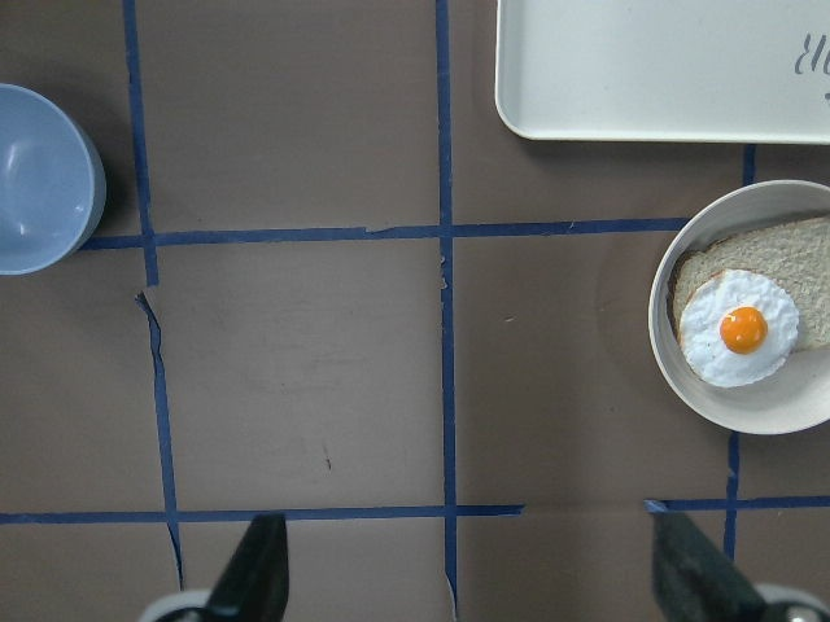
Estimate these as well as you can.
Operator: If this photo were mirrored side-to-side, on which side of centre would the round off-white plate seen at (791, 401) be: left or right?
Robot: left
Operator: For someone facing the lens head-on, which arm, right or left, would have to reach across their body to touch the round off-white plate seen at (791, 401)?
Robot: right
